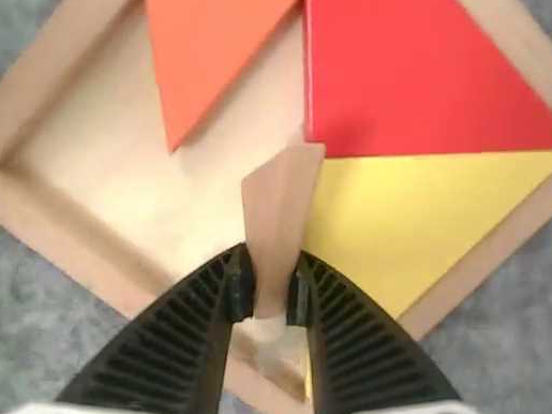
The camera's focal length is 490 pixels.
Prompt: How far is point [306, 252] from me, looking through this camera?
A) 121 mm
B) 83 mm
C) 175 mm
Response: A

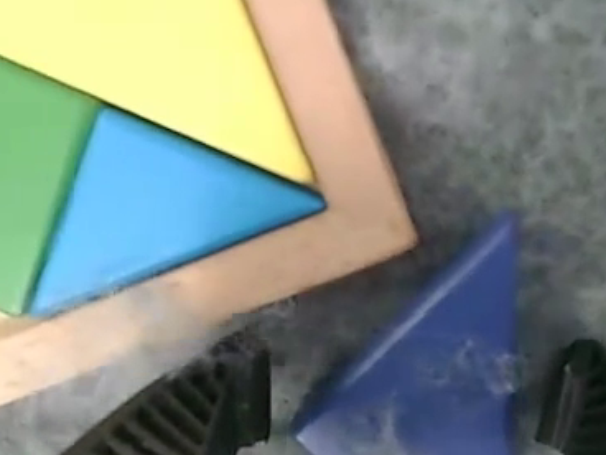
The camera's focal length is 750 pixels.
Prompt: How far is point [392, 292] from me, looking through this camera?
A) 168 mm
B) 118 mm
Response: B

